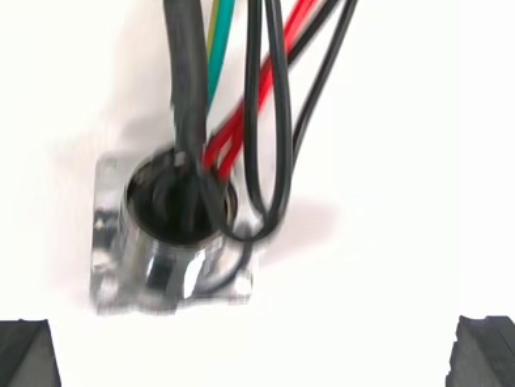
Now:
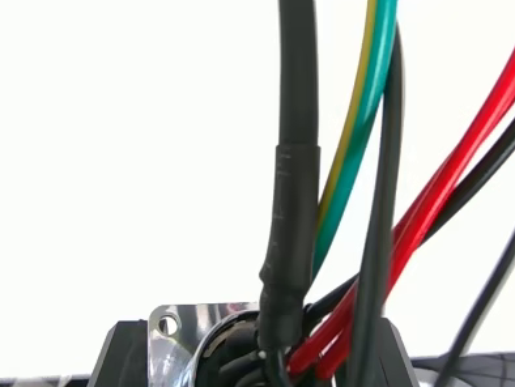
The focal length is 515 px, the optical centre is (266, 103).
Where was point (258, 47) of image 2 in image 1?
[63, 334]
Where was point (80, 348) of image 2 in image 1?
out of view
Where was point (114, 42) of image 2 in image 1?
out of view
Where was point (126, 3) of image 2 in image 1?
out of view
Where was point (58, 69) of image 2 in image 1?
out of view
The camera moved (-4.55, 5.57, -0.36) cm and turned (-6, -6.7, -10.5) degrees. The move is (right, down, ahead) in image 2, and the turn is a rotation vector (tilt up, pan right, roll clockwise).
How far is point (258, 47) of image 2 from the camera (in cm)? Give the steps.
Match in image 1: (63, 334)
Lens distortion: small
Without the rotation = (63, 334) rotated by (6, 6.7, 10.5) degrees = (105, 232)
Shift in y = 232 - 47 = 185 px
Pixels from centre = 232 - 103 = 129 px
Depth = (focal length × move down - pixels from centre × move ahead) / shift = (515 × 5.57 - 129 × (-0.36)) / 185 = (2868.55 - (-46.44)) / 185 = 2914.99 / 185 = 15.8 cm
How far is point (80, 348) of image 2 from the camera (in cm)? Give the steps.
Match in image 1: out of view, so can't triangulate
Depth by eye ≈ 26.2 cm
